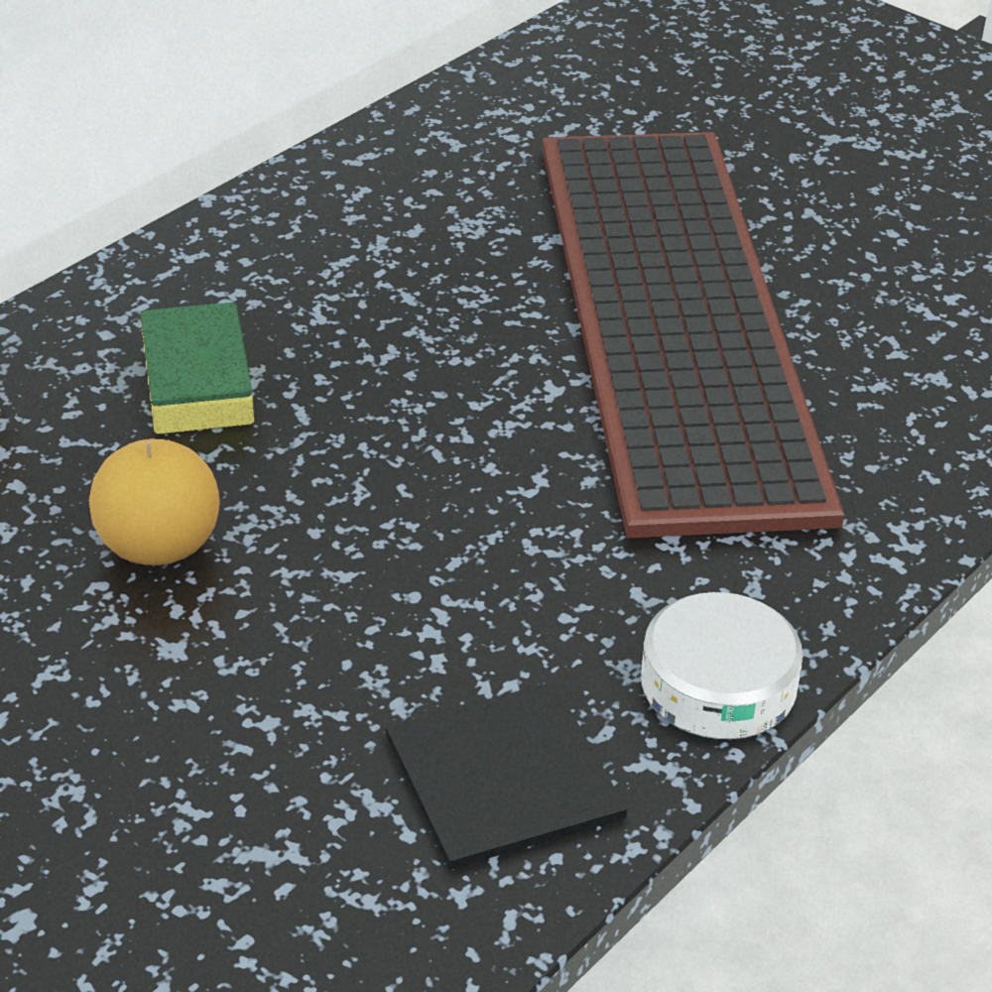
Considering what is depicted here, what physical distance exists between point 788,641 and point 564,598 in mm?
139

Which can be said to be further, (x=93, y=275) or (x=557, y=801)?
(x=93, y=275)

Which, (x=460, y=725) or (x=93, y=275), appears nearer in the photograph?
(x=460, y=725)

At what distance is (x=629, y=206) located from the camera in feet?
4.86

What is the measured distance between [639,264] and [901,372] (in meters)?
0.19

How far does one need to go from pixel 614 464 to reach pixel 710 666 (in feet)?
0.65

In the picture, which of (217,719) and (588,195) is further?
(588,195)

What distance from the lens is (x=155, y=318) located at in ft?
4.41

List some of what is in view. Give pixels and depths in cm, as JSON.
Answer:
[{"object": "sponge", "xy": [196, 368], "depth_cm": 130.7}]

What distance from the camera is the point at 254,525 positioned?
124.0 centimetres

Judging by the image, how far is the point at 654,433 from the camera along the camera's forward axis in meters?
1.29

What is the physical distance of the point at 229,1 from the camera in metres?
1.68

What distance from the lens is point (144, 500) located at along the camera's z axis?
1.17m

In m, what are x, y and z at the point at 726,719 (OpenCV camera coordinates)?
(0.122, 0.118, 1.104)

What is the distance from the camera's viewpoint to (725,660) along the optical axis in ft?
3.66

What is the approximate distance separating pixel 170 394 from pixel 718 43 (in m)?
0.64

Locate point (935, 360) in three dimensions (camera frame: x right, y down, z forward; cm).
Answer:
(29.0, -8.9, 138.0)

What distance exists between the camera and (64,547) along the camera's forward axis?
122.2 cm
